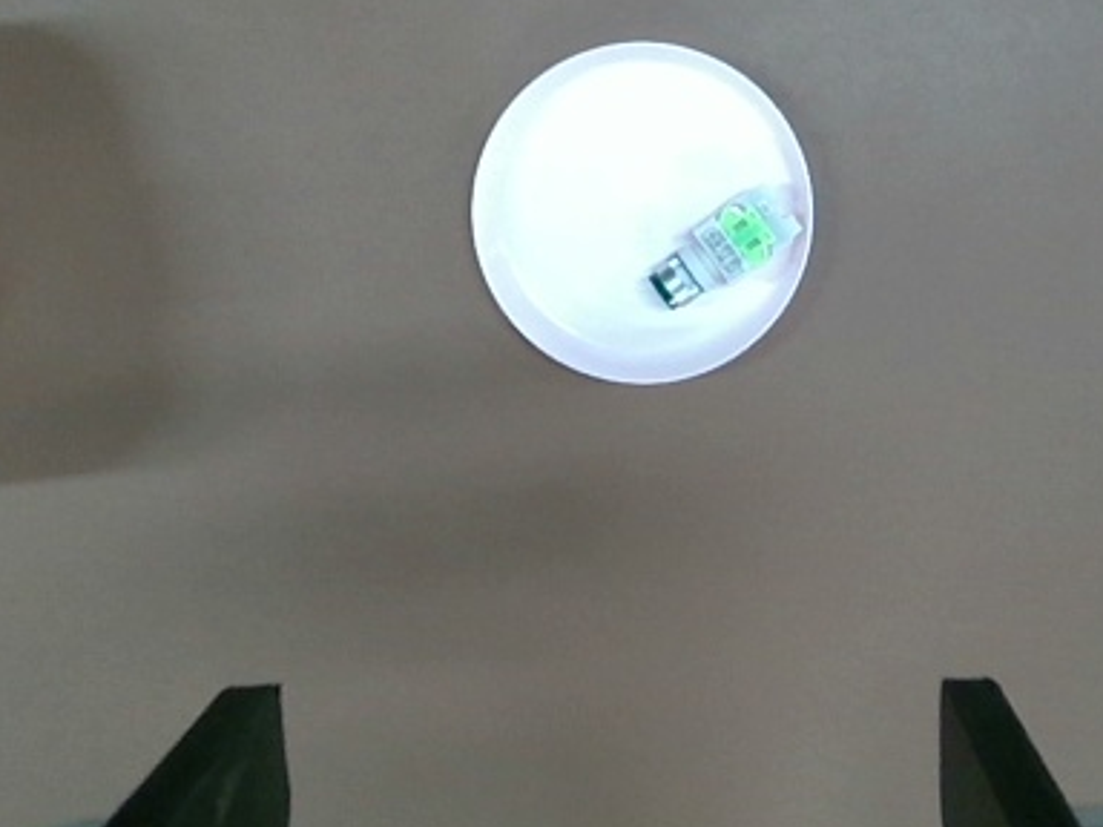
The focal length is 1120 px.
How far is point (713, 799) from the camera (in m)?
0.66
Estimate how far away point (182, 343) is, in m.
0.63
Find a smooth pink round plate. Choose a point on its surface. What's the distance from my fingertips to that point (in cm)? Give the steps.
Where the fingertips would meet: at (614, 702), depth ≈ 16.4 cm
Smooth pink round plate: at (639, 211), depth ≈ 61.1 cm
Forward = object depth - fingertip depth = 61.1 - 16.4 = 44.7 cm
Right of the fingertips ≈ -1.6 cm
Down from the fingertips ≈ -10.7 cm
Total distance = √(forward² + right² + down²) = √(44.7² + (-1.6)² + (-10.7)²) = 46.0 cm
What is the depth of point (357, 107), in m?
0.61
